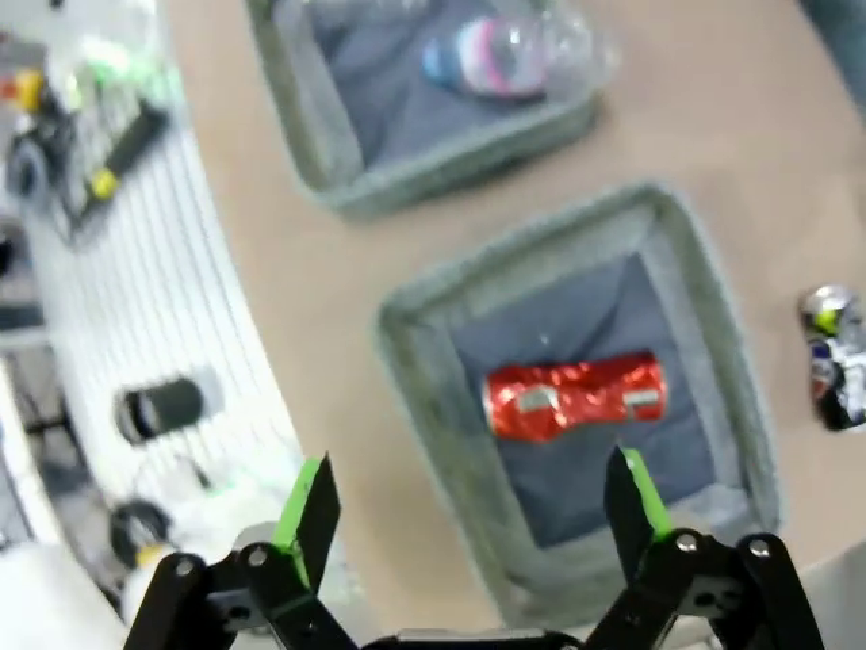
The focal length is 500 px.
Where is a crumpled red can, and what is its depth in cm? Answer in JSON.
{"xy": [575, 396], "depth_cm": 32.5}
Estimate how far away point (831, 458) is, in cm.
32.7
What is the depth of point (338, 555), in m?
0.593
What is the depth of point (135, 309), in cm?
63.6
